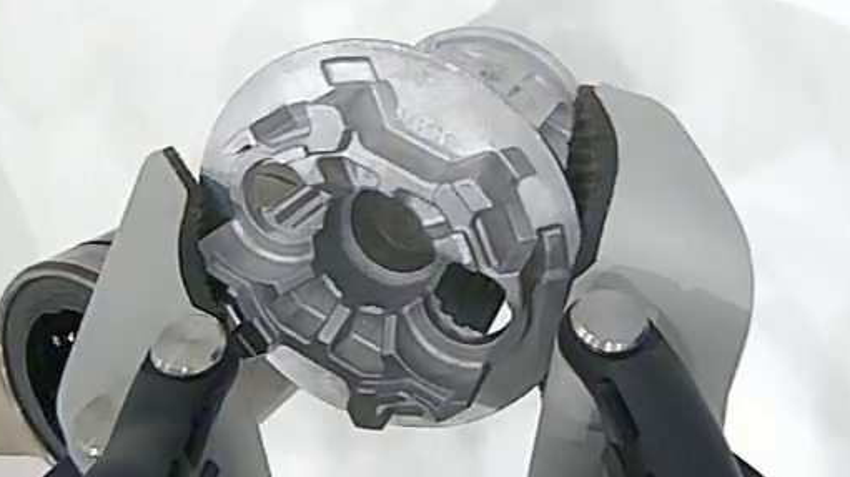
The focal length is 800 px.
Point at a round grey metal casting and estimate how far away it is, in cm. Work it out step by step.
Pixel: (386, 255)
Endpoints: (381, 39), (399, 423)
Span in pixels = sqrt((399 - 381)^2 + (423 - 39)^2) = 384 px
True span: about 5.2 cm
Distance from the camera = focal length * true span / span in pixels = 800 * 5.2 / 384 = 10.8 cm
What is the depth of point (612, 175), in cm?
10.0
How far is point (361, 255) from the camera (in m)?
0.11
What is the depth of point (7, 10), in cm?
22.6
